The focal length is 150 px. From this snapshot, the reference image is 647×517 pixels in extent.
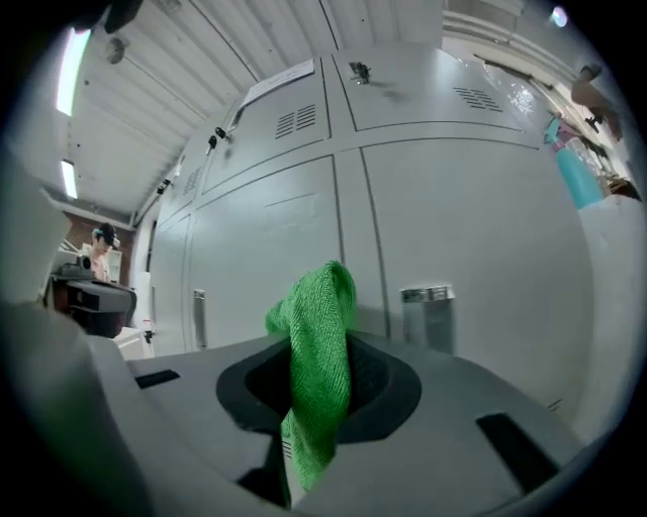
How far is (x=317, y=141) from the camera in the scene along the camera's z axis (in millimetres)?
166

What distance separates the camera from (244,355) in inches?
2.43

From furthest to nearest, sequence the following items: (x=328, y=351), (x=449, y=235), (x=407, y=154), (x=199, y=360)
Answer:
(x=407, y=154)
(x=449, y=235)
(x=328, y=351)
(x=199, y=360)

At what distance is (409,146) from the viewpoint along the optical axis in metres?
0.127

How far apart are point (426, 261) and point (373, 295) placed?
5.1 cm

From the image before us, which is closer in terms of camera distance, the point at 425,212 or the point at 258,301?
the point at 425,212

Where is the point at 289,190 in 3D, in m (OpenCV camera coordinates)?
(-0.039, -0.075, 0.164)

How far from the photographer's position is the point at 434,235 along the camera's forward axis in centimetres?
10.9

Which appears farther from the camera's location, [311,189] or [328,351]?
[311,189]

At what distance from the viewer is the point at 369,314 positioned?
4.58 inches

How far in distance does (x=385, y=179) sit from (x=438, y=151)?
0.225 ft

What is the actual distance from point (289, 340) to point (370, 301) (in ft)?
0.224

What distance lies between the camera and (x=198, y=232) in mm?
221

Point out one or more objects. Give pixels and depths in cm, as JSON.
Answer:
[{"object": "bright green cloth", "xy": [315, 347], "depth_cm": 8.2}, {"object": "metal handle", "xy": [428, 315], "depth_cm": 10.1}]

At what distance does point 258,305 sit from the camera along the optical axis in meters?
0.153

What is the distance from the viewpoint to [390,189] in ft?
0.417

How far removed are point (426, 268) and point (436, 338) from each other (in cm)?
5.7

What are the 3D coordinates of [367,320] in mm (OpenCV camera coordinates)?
(35, 53, 116)
